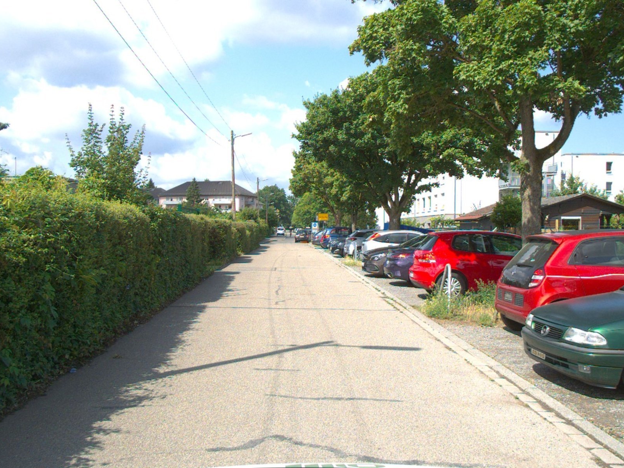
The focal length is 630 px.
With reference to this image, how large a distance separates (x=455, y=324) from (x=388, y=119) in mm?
3554

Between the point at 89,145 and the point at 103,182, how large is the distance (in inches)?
50.9

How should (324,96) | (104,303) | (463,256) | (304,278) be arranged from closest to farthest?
1. (104,303)
2. (463,256)
3. (304,278)
4. (324,96)

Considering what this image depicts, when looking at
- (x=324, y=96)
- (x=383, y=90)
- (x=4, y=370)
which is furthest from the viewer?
(x=324, y=96)

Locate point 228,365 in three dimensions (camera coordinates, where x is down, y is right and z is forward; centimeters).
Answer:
(140, -94, 704)

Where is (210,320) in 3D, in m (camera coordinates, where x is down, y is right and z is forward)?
(1.36, -1.69, 10.42)

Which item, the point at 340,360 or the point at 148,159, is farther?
the point at 148,159

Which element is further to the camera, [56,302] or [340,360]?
[340,360]

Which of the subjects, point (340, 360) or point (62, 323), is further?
point (340, 360)

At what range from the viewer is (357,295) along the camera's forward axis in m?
14.6

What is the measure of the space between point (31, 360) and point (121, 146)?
25.9 feet

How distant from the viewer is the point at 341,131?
1042 inches

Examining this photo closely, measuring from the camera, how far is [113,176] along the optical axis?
39.1 feet

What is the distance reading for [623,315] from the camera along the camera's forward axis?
5987mm

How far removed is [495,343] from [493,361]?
1511mm

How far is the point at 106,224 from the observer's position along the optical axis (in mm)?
8396

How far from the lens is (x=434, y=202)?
77.6m

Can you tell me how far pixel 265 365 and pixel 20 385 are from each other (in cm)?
253

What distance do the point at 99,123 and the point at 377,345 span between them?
7.53 metres

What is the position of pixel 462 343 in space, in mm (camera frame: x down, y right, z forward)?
(1422, 2044, 8599)

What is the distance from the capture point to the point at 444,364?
7.29m

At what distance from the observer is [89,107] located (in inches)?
485

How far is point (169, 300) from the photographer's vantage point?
12568 mm
